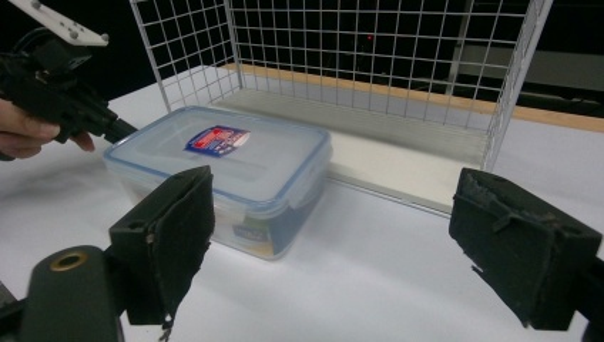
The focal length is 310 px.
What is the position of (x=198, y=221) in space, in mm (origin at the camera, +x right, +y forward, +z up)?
(-28, 84, -14)

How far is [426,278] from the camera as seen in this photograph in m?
0.239

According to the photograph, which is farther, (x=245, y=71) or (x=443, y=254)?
(x=245, y=71)

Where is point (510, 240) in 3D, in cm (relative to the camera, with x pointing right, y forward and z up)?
(5.0, 7.3, -1.6)

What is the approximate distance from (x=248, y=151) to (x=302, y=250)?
98mm

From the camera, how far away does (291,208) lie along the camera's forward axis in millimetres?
244

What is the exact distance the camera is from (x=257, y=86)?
1.825 ft

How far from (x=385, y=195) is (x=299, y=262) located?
114 millimetres

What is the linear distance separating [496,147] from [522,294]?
0.210m

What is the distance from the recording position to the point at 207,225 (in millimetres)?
89

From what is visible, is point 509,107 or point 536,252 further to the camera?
point 509,107

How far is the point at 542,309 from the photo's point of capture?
67mm

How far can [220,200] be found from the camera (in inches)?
9.05

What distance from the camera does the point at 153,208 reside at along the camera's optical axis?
7.0 cm

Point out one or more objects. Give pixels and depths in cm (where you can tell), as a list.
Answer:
- white wire rack (355,64)
- container (228,171): 25.2 cm

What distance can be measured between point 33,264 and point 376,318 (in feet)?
0.971

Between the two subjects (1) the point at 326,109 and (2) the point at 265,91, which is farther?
(2) the point at 265,91

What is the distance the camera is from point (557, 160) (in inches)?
13.78
